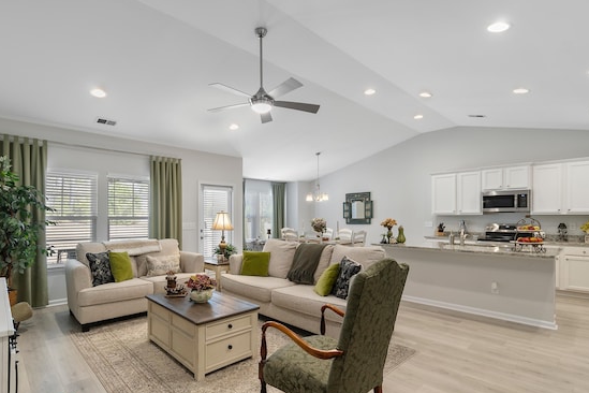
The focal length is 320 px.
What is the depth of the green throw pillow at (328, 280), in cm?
340.4
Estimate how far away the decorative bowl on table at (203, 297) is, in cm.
306.2
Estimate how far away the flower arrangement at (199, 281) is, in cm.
311.1
